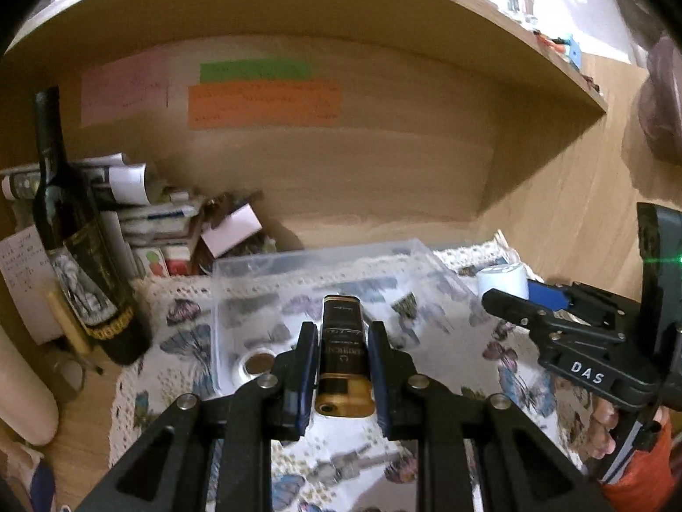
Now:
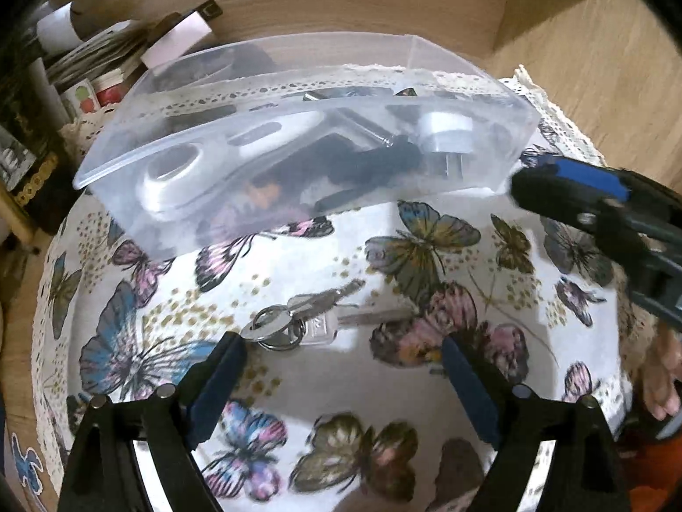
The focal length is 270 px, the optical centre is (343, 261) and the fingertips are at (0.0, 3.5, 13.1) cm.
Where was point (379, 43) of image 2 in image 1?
[387, 245]
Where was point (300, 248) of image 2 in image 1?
[342, 422]
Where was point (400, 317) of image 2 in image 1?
[399, 458]
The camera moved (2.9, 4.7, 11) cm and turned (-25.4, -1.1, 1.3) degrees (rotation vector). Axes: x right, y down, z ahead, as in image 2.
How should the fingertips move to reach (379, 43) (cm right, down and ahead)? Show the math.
Match in image 1: (387, 245)
Lens distortion: too large to triangulate
Depth by eye ≈ 19.8 cm
Right of the camera ≈ 3.5 cm
Down from the camera ≈ -21.4 cm
From the fingertips = (right, down, depth) − fingertips = (3.5, -21.4, 19.8) − (0.0, 3.5, 13.1) = (3.5, -24.9, 6.7) cm
If I closed now, would that point be between the fingertips? no
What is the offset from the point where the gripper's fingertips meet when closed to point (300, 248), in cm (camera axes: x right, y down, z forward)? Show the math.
Match in image 1: (342, 422)
Lens distortion: large, but it mostly cancels out here
With the camera's turn undone = (342, 422) rotated by (25.4, 1.1, -1.3) degrees = (349, 287)
Parallax in x = 349 − 300 = 49 px
Pixels from centre = 349 − 343 = 6 px
Depth = (focal length × move right − pixels from centre × move ahead) / parallax = (270 × 2.9 − 6 × 11) / 49 = (783 − 66) / 49 = 717 / 49 = 14.6 cm
Right of the camera = (x − centre x) × depth / focal length = (300 − 343) × 14.6 / 270 = -2.3 cm
Down from the camera = (y − centre y) × depth / focal length = (248 − 261) × 14.6 / 270 = -0.7 cm
From the fingertips = (right, down, depth) − fingertips = (-2.3, -0.7, 14.6) − (0.0, 3.5, 13.1) = (-2.3, -4.2, 1.5) cm
If I closed now, would that point be between the fingertips? no
